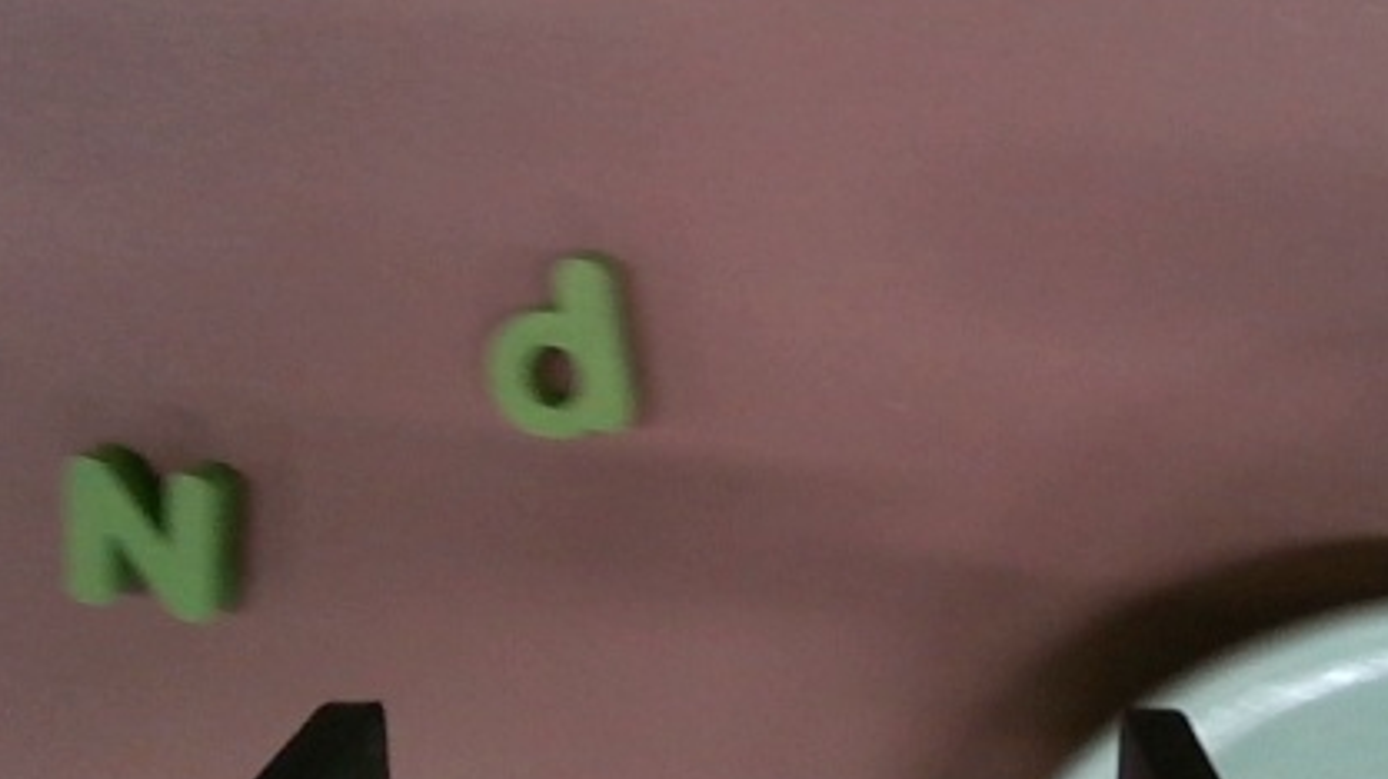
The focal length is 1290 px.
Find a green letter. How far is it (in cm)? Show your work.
Position in the image: (138, 534)
Endpoints: (68, 519), (239, 548)
Size in pixels = √((239 − 68)² + (548 − 519)²) = 173 px
Physical size ≈ 3.2 cm
Depth = focal length × physical size ÷ size in pixels = 1290 × 3.2 ÷ 173 = 23.9 cm
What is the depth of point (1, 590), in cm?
26.0
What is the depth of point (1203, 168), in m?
0.220
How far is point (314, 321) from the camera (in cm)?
24.0
